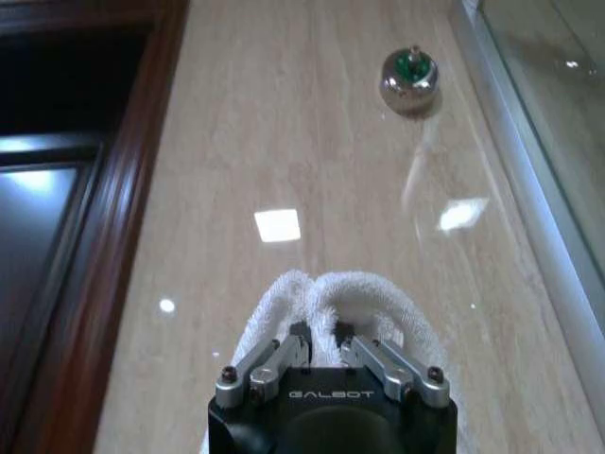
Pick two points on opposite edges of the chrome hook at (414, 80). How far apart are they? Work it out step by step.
Actual size ≈ 7.6 cm
Opposite edges: (380, 80), (438, 80)
Size in the image = 438 − 380 = 58 px
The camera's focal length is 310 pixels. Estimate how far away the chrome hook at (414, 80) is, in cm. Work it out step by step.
Depth = focal length × actual size ÷ size in the image = 310 × 7.6 ÷ 58 = 40.6 cm
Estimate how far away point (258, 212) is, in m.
0.375
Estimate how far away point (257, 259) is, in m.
0.353
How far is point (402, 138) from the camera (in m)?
0.406
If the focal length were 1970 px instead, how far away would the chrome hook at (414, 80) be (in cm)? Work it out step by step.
Depth = focal length × actual size ÷ size in the image = 1970 × 7.6 ÷ 58 = 258.1 cm
